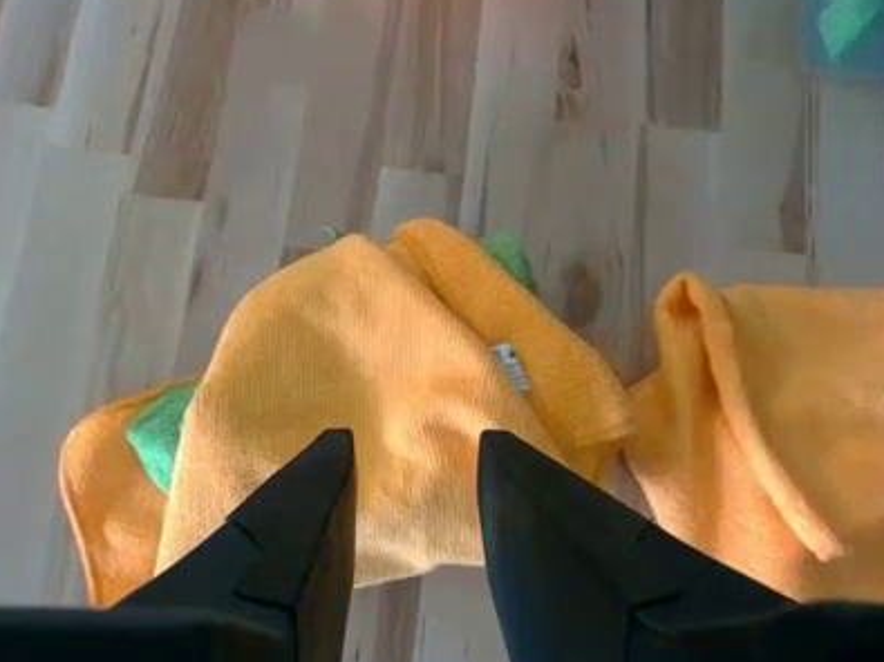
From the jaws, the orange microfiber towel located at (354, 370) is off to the left as seen in the photo.
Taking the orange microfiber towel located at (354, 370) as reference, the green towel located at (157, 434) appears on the left side in the photo.
